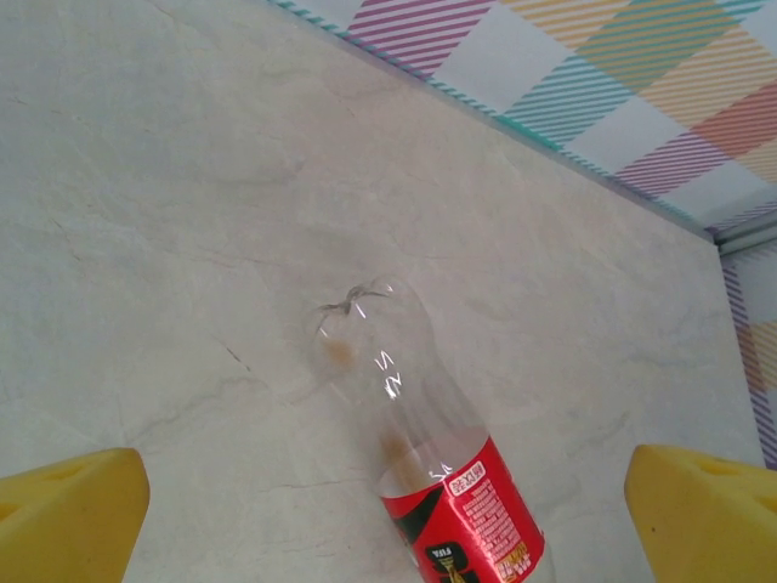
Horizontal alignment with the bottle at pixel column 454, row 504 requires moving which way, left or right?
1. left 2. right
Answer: 2. right
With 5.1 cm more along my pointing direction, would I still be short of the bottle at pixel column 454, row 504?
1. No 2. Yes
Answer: 2. Yes
